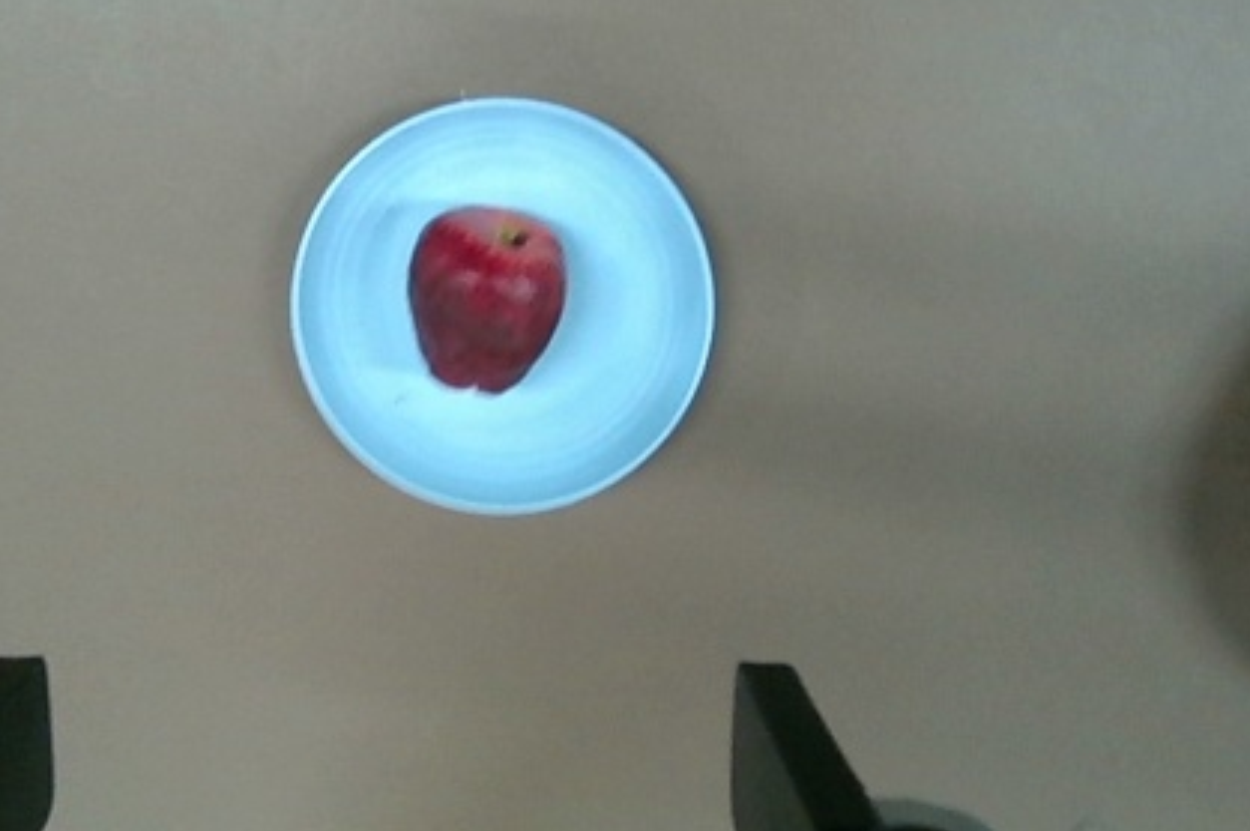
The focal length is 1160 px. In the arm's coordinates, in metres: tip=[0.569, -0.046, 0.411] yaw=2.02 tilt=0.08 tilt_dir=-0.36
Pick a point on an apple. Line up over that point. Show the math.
Apple: at (488, 300)
Where the gripper would land: (485, 327)
Gap right in the picture ≈ 0.002 m
Gap up in the picture ≈ 0.013 m
Picture right, in the arm's axes = (cos(yaw), sin(yaw)) = (cos(2.02), sin(2.02)) = (-0.434, 0.901)
Picture up, in the arm's axes = (-sin(yaw), cos(yaw)) = (-0.901, -0.434)
Move = gap right × picture right + gap up × picture up = 0.002 × (-0.434, 0.901) + 0.013 × (-0.901, -0.434) = (-0.013, -0.004) m
Goal = tip + move = (0.569, -0.046) + (-0.013, -0.004) = (0.556, -0.050) m
Distance to move = √((-0.013)² + (-0.004)²) = 0.014 m
Already lined up (within 0.02 m)? 0.014 < 0.02, so yes
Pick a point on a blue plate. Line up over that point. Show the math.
Blue plate: at (626, 312)
Where the gripper would land: (485, 327)
Gap right in the picture ≈ 0.065 m
Gap up in the picture ≈ -0.006 m
Picture right, in the arm's axes = (cos(yaw), sin(yaw)) = (cos(2.02), sin(2.02)) = (-0.434, 0.901)
Picture up, in the arm's axes = (-sin(yaw), cos(yaw)) = (-0.901, -0.434)
Move = gap right × picture right + gap up × picture up = 0.065 × (-0.434, 0.901) + (-0.006) × (-0.901, -0.434) = (-0.023, 0.061) m
Goal = tip + move = (0.569, -0.046) + (-0.023, 0.061) = (0.546, 0.015) m
Distance to move = √((-0.023)² + 0.061²) = 0.065 m
Already lined up (within 0.02 m)? 0.065 ≥ 0.02, so no
